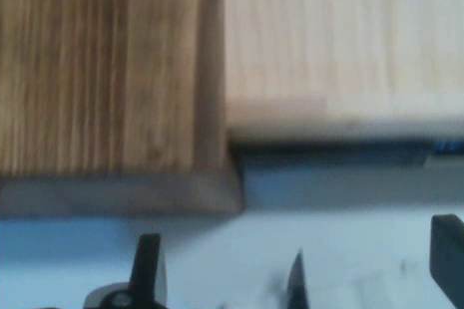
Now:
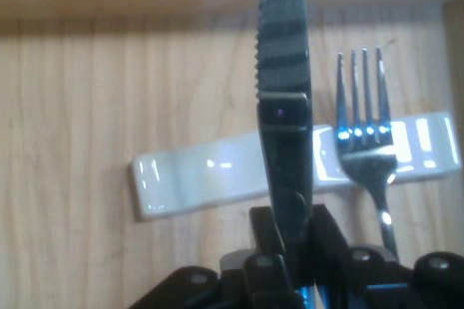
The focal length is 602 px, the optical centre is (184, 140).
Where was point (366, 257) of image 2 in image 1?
on the gripper
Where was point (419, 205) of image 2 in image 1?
out of view
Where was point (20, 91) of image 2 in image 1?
out of view
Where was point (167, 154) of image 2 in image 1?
out of view
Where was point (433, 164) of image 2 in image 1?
out of view
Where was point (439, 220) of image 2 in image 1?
out of view
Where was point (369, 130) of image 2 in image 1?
out of view
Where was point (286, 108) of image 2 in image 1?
out of view
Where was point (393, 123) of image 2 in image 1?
out of view
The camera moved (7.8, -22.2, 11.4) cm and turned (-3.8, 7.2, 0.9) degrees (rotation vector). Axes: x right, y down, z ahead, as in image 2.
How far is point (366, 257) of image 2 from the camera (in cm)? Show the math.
In image 1: it moves with the camera, so can't triangulate
Depth by eye ≈ 13.8 cm
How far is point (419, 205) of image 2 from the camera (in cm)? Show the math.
In image 1: out of view, so can't triangulate
Depth by eye ≈ 31.4 cm
